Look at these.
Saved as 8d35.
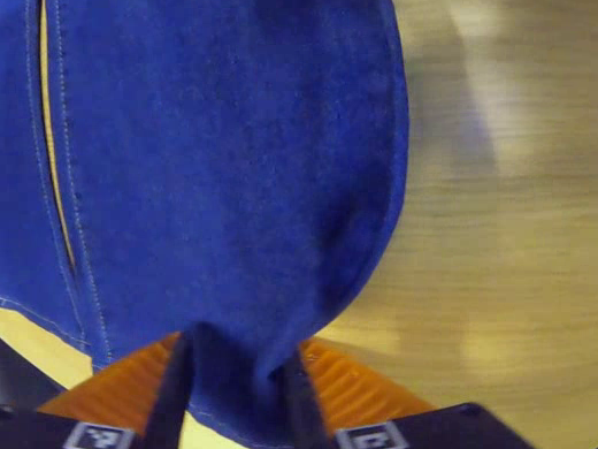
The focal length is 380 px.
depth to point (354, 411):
9.0 centimeters
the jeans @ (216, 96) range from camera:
12.6 centimeters
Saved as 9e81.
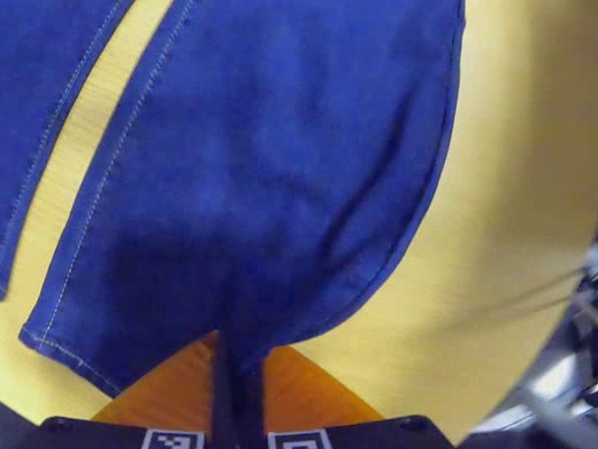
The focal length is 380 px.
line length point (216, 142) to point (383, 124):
8.8 centimeters
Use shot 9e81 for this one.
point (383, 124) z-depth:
18.3 centimeters
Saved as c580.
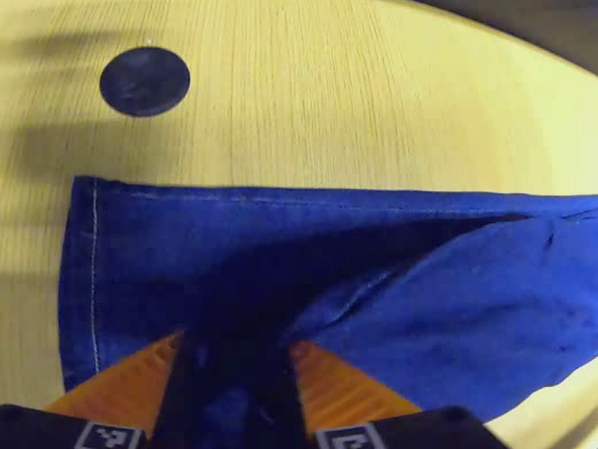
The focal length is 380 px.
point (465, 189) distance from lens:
19.3 centimeters
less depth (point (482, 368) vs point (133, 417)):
point (133, 417)
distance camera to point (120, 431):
6.2 centimeters
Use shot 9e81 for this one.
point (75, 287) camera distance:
17.3 centimeters
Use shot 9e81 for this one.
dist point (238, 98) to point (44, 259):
15.1 centimeters
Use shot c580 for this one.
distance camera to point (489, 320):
17.4 centimeters
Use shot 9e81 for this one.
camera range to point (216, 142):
17.7 centimeters
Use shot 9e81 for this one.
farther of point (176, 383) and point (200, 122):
point (200, 122)
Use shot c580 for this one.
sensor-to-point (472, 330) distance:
17.2 centimeters
